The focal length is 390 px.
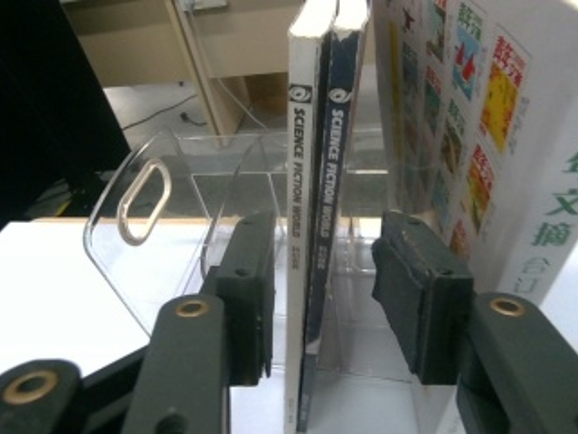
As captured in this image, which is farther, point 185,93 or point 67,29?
point 185,93

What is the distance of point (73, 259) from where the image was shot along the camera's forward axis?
0.45 metres

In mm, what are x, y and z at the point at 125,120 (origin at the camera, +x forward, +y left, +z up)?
(2192, 911, 539)

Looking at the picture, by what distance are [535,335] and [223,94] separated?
179.0 cm

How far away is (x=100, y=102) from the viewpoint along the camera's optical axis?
136.5 centimetres

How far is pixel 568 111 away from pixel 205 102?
1697 mm

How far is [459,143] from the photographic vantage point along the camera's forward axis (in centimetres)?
15.2

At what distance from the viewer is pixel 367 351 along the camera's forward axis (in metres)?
0.31

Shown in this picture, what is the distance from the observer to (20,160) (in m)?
1.44

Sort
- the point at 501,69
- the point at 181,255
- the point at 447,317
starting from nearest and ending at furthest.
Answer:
the point at 447,317 < the point at 501,69 < the point at 181,255

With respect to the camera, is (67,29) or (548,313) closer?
(548,313)

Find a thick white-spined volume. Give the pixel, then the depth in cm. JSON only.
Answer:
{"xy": [562, 152], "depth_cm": 8.7}

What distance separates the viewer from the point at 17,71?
4.050ft

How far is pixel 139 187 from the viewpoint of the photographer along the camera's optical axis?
0.982 feet

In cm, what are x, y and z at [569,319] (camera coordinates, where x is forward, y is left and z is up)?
(30.0, -21.8, -7.9)

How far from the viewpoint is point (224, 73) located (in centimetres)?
158.0

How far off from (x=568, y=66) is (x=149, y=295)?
1.004 feet

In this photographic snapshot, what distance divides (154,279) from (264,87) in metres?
1.72
